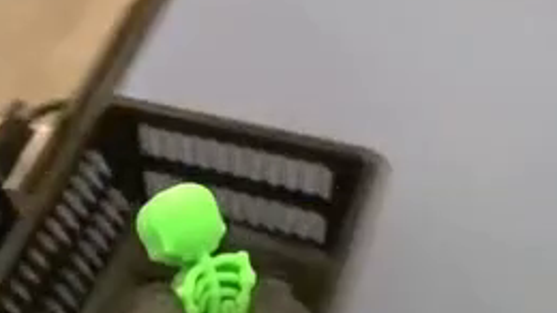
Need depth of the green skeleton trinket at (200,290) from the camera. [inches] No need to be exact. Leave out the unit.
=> 4
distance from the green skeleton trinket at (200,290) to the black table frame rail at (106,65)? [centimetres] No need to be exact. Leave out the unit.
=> 28
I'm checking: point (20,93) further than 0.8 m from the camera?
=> yes
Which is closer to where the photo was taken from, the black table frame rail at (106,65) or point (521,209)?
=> point (521,209)
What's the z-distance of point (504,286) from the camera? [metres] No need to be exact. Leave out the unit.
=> 0.28
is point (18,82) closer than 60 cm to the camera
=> no
